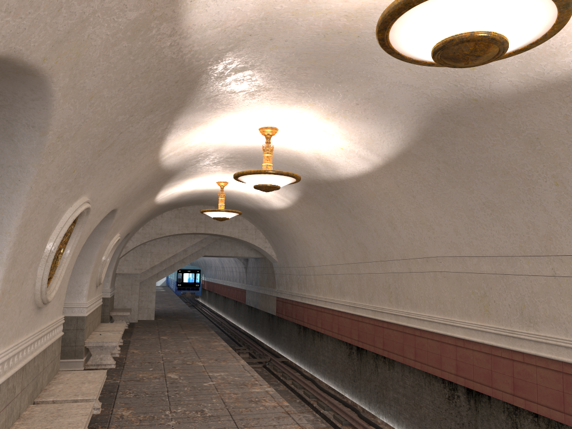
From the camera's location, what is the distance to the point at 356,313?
35.9 ft

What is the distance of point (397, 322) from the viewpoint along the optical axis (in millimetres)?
9124

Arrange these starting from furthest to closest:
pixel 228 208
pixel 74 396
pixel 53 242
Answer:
pixel 228 208 > pixel 74 396 > pixel 53 242

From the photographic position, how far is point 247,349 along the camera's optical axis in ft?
60.3

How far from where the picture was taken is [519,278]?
6.11 metres

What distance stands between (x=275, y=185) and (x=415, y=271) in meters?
3.01

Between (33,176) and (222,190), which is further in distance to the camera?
(222,190)

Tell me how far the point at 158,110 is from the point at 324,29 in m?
1.78

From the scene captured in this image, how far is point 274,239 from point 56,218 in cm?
1173

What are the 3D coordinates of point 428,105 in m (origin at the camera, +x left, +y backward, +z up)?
(-1.57, -5.47, 1.20)

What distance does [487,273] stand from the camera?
21.9 feet

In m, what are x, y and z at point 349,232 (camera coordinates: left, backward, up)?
(-1.34, -10.41, -0.37)

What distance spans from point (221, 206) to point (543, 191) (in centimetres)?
793

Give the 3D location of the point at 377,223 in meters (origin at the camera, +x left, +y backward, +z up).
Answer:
(-1.68, -9.05, -0.16)

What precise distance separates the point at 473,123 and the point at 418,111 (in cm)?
64

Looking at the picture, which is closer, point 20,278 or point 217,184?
point 20,278

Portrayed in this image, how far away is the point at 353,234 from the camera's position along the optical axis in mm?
10311

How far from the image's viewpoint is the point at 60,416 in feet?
15.1

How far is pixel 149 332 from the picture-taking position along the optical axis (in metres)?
14.6

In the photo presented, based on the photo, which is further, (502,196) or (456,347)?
(456,347)

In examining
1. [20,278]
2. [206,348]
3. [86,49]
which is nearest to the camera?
[86,49]

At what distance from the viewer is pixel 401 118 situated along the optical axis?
19.6 feet

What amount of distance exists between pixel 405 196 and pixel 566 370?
3.22 m
